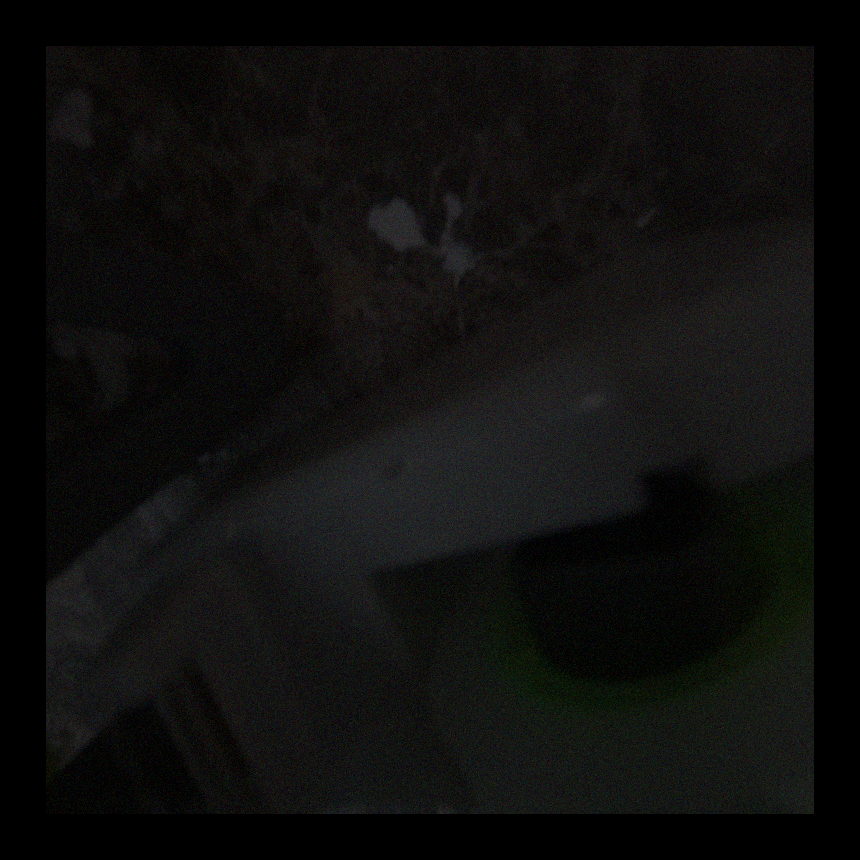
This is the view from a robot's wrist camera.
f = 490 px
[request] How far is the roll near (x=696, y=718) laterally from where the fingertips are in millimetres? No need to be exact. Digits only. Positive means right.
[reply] 27
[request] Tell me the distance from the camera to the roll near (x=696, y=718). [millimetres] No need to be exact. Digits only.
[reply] 46
